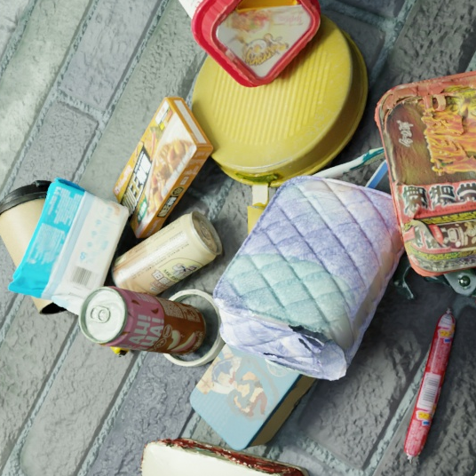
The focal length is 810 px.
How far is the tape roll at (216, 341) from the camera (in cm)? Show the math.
Endpoints: (192, 288), (192, 367)
Actual size ≈ 8.8 cm
Apparent size = 367 − 288 = 79 px
Distance from the camera = focal length × actual size ÷ apparent size = 810 × 8.8 ÷ 79 = 90.2 cm
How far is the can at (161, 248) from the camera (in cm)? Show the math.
Endpoints: (114, 285), (212, 223)
Actual size ≈ 12.8 cm
Apparent size = √((212 − 114)² + (285 − 223)²) = 116 px
Distance from the camera = focal length × actual size ÷ apparent size = 810 × 12.8 ÷ 116 = 89.4 cm
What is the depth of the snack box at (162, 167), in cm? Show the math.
Endpoints: (195, 118), (131, 227)
Actual size ≈ 14.1 cm
Apparent size = √((195 − 131)² + (227 − 118)²) = 126 px
Distance from the camera = focal length × actual size ÷ apparent size = 810 × 14.1 ÷ 126 = 90.6 cm
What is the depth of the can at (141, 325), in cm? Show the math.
Endpoints: (78, 313), (204, 334)
Actual size ≈ 13.0 cm
Apparent size = √((204 − 78)² + (334 − 313)²) = 128 px
Distance from the camera = focal length × actual size ÷ apparent size = 810 × 13.0 ÷ 128 = 82.3 cm
